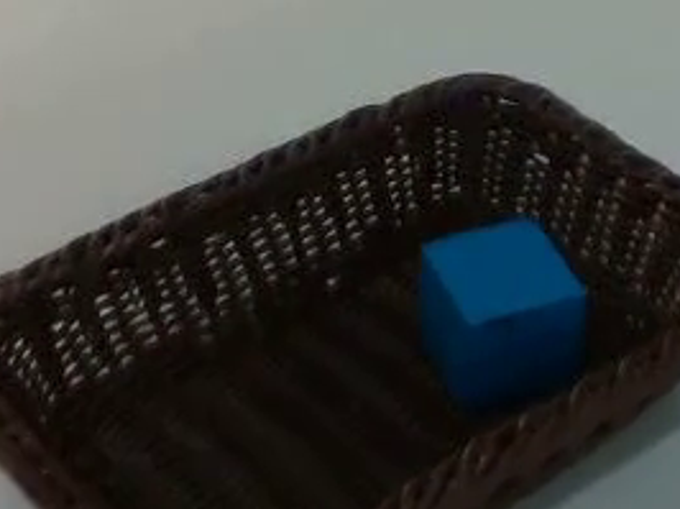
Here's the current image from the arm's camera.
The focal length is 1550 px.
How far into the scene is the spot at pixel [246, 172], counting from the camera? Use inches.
25.5
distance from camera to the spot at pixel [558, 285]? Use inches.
23.4
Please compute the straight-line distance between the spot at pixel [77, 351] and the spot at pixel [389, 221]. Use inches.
6.1
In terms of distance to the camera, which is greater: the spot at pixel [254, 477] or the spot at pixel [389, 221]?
spot at pixel [389, 221]
